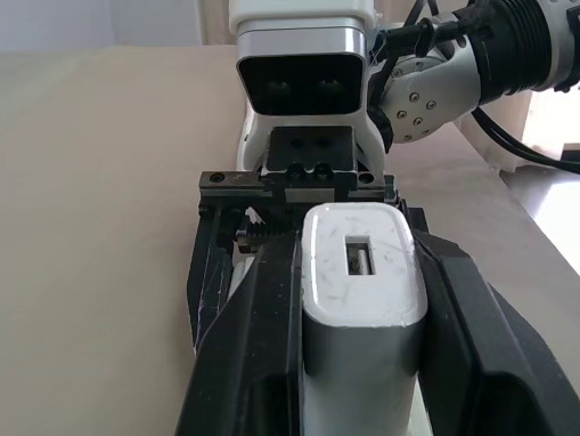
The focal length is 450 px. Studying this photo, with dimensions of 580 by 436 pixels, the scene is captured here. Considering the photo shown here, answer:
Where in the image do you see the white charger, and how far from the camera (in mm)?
[360,325], 72 mm

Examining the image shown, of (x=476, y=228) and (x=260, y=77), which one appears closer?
(x=260, y=77)

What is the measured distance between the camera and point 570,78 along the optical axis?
244 mm

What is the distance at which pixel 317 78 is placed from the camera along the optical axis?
15.0cm

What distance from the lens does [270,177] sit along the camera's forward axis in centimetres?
16.6

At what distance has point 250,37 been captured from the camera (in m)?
0.139

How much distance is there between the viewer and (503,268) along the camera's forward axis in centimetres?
21.6

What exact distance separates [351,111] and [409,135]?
0.346 ft

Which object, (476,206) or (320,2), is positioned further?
(476,206)

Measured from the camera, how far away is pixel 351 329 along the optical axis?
0.072 metres

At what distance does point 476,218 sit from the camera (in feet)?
0.831

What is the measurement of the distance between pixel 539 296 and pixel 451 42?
0.137m

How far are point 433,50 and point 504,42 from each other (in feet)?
0.123

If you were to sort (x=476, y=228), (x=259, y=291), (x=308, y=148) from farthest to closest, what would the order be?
(x=476, y=228)
(x=308, y=148)
(x=259, y=291)

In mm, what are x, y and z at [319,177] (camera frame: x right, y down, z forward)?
(11, -15, 167)

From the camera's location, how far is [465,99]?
252 mm

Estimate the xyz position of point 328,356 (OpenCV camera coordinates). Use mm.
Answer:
(7, 23, 76)
